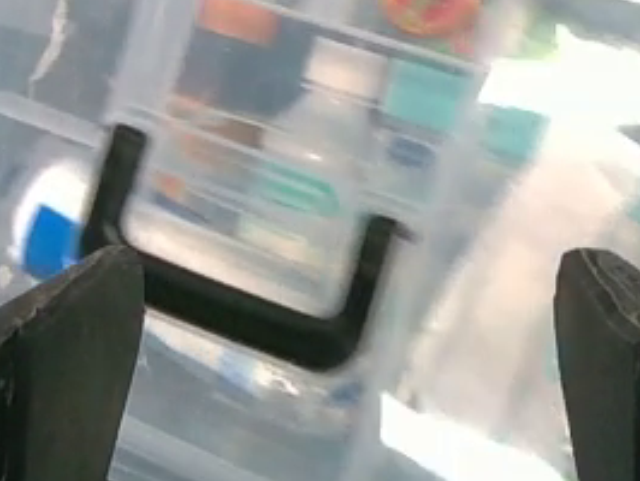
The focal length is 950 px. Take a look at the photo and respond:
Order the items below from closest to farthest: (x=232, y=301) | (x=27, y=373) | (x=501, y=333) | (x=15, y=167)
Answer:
(x=27, y=373)
(x=501, y=333)
(x=232, y=301)
(x=15, y=167)

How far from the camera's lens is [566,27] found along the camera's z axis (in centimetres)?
20.5

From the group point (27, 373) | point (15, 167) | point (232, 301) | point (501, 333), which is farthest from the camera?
point (15, 167)

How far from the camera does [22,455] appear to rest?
104 mm

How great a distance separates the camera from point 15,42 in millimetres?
257

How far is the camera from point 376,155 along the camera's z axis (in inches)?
8.76

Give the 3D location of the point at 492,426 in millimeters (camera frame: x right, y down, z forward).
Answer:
(39, 42, 216)

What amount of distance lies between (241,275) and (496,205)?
0.065m

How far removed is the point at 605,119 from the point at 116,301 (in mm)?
119

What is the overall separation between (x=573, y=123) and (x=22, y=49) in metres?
0.147

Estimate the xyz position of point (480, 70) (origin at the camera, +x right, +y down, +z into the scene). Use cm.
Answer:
(3.7, -3.9, 21.3)

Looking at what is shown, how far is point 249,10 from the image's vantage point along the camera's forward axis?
231mm

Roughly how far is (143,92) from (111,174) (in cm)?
2.2

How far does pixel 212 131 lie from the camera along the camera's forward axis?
23.7cm

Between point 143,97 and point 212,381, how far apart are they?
0.074 metres

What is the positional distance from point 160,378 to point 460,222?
0.088m

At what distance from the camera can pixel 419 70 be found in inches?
8.57

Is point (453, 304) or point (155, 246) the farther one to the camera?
point (155, 246)

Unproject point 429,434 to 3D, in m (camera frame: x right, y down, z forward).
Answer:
(0.025, 0.044, 0.222)

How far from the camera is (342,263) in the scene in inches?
8.90

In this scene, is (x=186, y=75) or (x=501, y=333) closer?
(x=501, y=333)

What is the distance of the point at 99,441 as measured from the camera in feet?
0.433

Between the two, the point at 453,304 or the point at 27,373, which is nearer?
the point at 27,373
